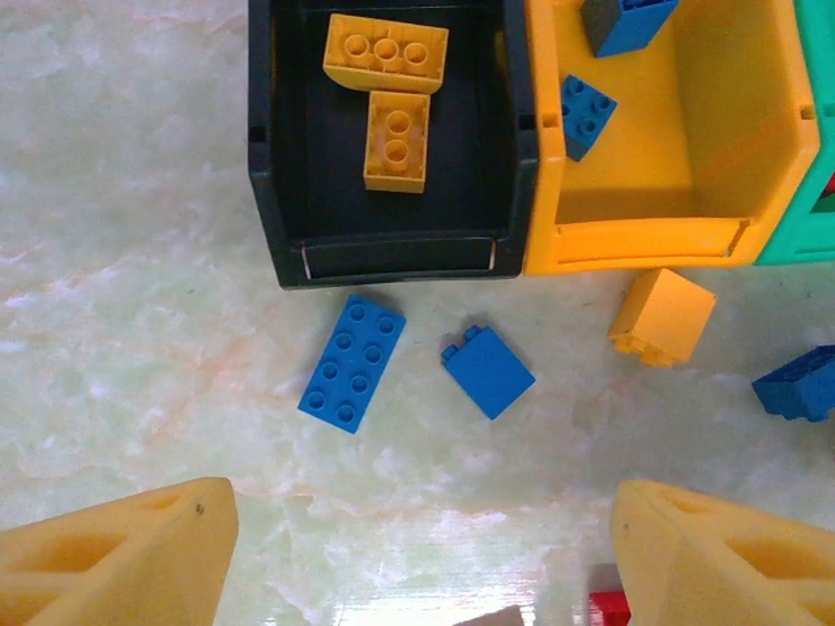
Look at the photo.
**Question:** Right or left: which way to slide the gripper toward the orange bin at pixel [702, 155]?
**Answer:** Going by the photo, right.

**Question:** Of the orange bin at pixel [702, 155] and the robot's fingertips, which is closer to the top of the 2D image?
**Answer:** The orange bin at pixel [702, 155] is closer to the top edge than the robot's fingertips.

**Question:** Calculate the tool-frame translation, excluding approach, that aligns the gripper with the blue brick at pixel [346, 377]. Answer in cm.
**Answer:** Move the gripper 4.0 cm left and 8.2 cm down.

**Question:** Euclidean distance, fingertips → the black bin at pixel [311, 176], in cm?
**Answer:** I estimate 22.5 cm.

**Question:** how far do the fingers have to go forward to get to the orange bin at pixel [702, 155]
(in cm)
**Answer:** 22.3 cm forward.

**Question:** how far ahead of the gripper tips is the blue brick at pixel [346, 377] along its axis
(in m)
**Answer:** 0.140 m ahead.

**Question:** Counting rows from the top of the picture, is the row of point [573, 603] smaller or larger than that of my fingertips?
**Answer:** The row number is larger for point [573, 603].

